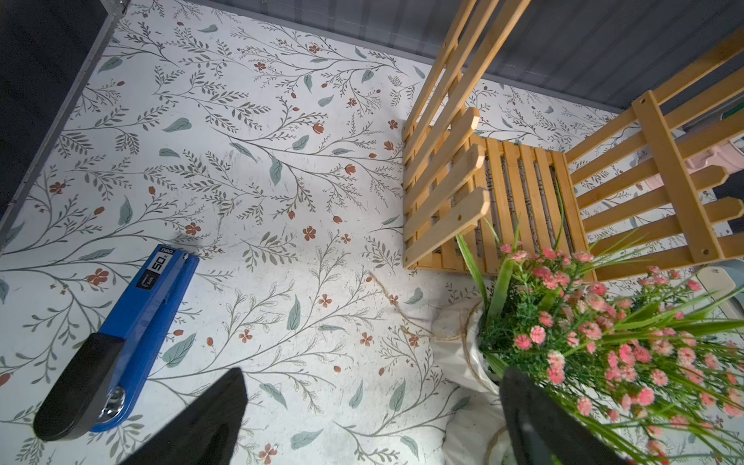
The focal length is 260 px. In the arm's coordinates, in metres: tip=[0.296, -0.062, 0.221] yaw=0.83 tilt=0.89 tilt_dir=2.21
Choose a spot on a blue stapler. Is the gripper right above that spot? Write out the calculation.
Blue stapler: at (89, 402)
Spot straight below the gripper: (327, 359)
Error right in the picture ~ -0.173 m
Error up in the picture ~ -0.024 m
Picture right, in the arm's axes = (cos(yaw), sin(yaw)) = (cos(0.83), sin(0.83)) = (0.675, 0.738)
Picture up, in the arm's axes = (-sin(yaw), cos(yaw)) = (-0.738, 0.675)
Move = error right * picture right + error up * picture up = -0.173 * (0.675, 0.738) + (-0.024) * (-0.738, 0.675) = (-0.099, -0.144) m
Goal = tip + move = (0.296, -0.062) + (-0.099, -0.144) = (0.197, -0.206) m
Distance to move = sqrt((-0.099)**2 + (-0.144)**2) = 0.175 m
Lined up (within 0.02 m)? 0.175 >= 0.02, so no
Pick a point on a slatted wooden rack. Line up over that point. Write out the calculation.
Slatted wooden rack: at (469, 181)
Spot straight below the gripper: (327, 359)
Error right in the picture ~ 0.094 m
Error up in the picture ~ 0.128 m
Picture right, in the arm's axes = (cos(yaw), sin(yaw)) = (cos(0.83), sin(0.83)) = (0.675, 0.738)
Picture up, in the arm's axes = (-sin(yaw), cos(yaw)) = (-0.738, 0.675)
Move = error right * picture right + error up * picture up = 0.094 * (0.675, 0.738) + 0.128 * (-0.738, 0.675) = (-0.031, 0.156) m
Goal = tip + move = (0.296, -0.062) + (-0.031, 0.156) = (0.265, 0.094) m
Distance to move = sqrt((-0.031)**2 + 0.156**2) = 0.159 m
Lined up already (within 0.02 m)? 0.159 >= 0.02, so no
